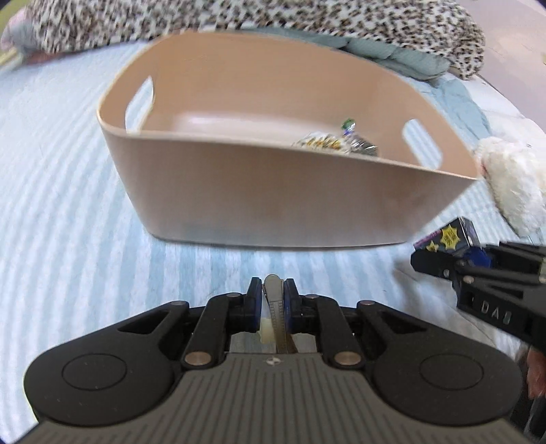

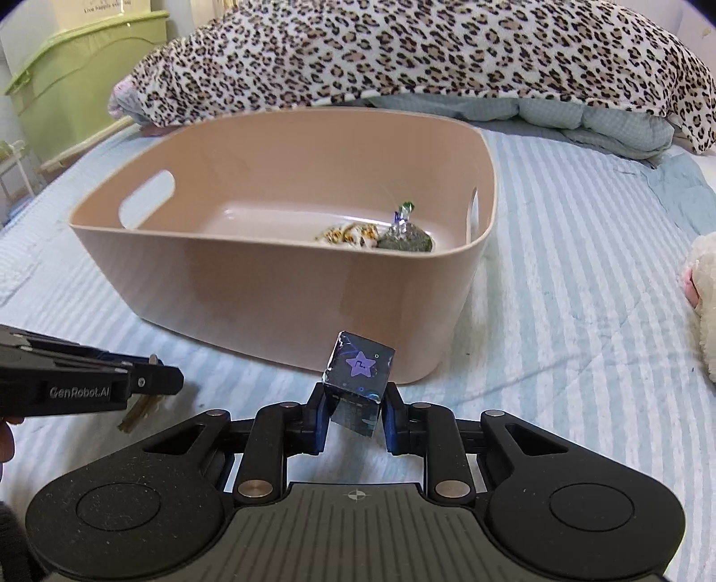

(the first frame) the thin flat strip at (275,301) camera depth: 0.129m
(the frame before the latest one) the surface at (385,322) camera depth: 0.077m
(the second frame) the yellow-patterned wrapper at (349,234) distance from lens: 0.261m
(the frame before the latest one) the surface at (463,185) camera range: 0.155m
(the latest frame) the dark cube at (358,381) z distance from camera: 0.106m
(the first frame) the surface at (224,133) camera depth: 0.284m
